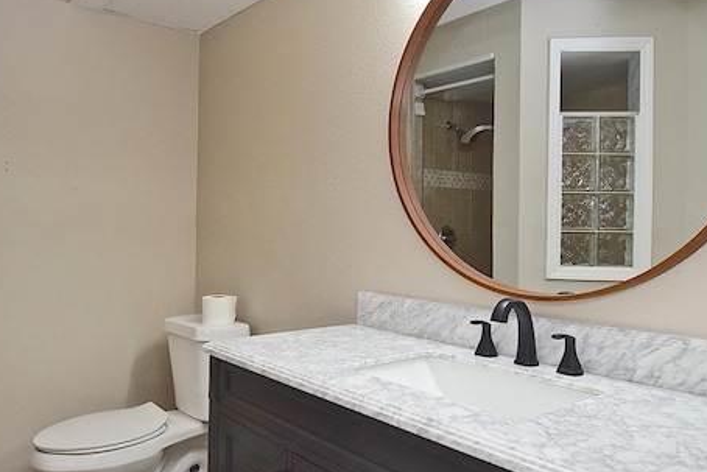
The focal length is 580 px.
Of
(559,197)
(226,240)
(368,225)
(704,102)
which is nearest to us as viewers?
(704,102)

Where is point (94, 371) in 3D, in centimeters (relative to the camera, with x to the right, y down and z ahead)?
(-114, 59, 248)

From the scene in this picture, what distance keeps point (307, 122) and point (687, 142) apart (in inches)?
48.6

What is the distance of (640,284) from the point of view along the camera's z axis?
1249 millimetres

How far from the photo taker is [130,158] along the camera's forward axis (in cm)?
255

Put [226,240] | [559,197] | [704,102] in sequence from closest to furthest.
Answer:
[704,102]
[559,197]
[226,240]

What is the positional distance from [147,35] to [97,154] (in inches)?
24.4

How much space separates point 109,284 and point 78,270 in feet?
0.50

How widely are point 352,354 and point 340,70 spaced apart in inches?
39.6

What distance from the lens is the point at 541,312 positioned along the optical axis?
1.41 meters

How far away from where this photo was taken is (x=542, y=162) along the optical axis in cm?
145

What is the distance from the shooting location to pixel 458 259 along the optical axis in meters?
1.59

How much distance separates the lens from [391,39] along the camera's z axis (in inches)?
69.4

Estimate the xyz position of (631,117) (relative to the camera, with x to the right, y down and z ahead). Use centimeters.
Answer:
(59, -25, 129)

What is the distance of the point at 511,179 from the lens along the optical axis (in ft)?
4.99

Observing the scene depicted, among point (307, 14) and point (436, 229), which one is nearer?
point (436, 229)

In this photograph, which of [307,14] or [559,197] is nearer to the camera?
[559,197]

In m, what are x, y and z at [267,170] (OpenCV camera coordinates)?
(-0.35, -0.26, 2.30)

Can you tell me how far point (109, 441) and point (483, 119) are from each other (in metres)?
1.59

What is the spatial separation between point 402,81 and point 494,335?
2.52ft

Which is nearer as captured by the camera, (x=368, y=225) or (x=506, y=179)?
(x=506, y=179)

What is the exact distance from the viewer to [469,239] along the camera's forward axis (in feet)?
5.18

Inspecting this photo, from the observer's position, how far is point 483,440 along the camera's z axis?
0.86 m
